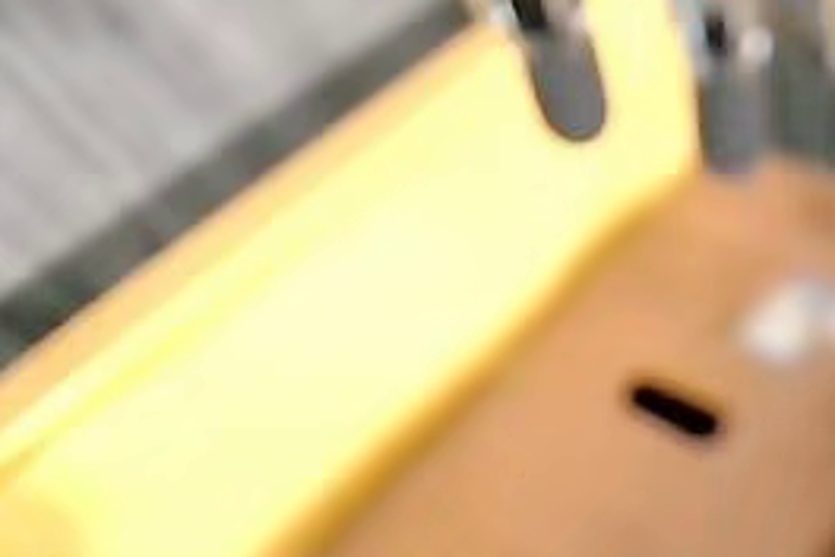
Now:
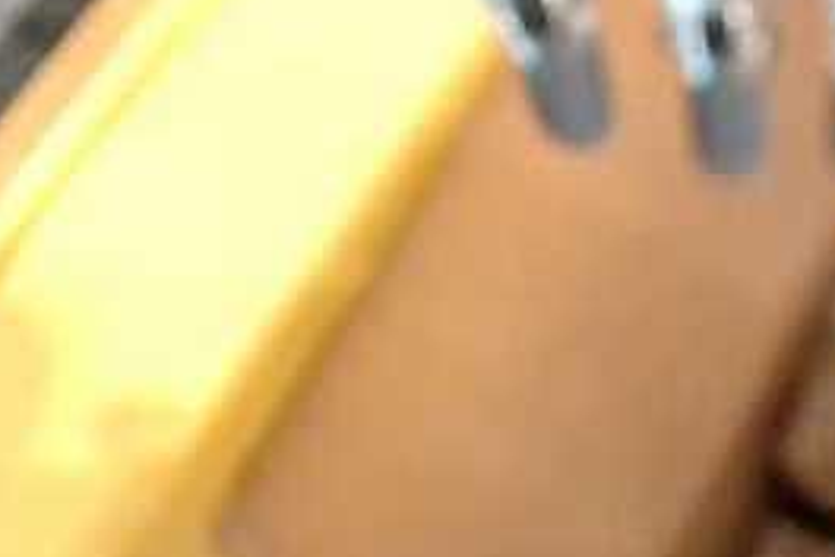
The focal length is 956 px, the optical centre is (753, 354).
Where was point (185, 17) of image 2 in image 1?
[148, 343]
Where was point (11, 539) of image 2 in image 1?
out of view
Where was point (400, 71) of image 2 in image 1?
[352, 402]
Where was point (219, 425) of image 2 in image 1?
out of view
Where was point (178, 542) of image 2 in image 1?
out of view
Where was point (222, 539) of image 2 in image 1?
out of view
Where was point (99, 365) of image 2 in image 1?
out of view
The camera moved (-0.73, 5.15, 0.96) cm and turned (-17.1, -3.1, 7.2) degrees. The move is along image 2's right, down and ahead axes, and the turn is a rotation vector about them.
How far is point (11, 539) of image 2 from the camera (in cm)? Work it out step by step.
Match in image 1: out of view, so can't triangulate
Depth by eye ≈ 49.4 cm
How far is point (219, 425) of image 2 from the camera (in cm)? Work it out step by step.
Match in image 1: out of view, so can't triangulate
Depth by eye ≈ 57.0 cm
